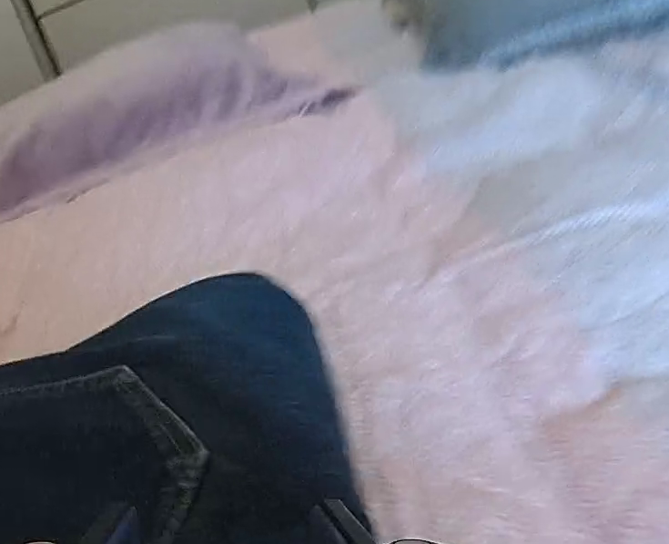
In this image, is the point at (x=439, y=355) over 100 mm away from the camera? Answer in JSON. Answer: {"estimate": true}
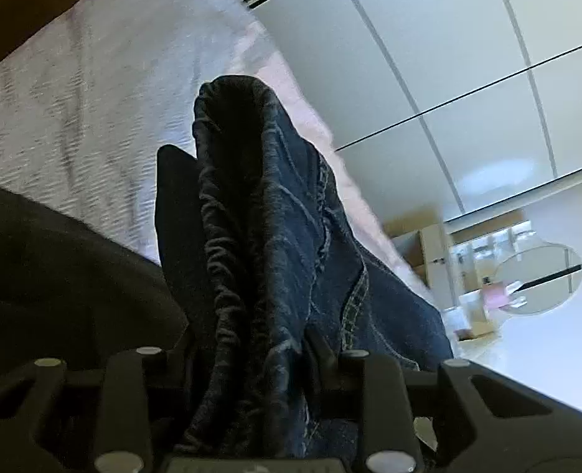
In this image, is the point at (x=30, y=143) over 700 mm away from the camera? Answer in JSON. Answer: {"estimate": false}
